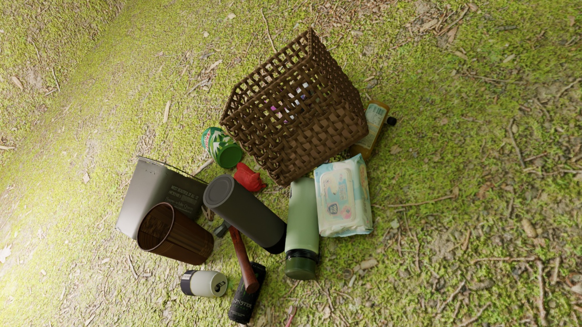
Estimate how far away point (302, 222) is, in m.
0.915
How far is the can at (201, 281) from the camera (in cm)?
104.9
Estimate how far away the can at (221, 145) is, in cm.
127.6
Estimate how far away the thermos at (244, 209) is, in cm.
95.3
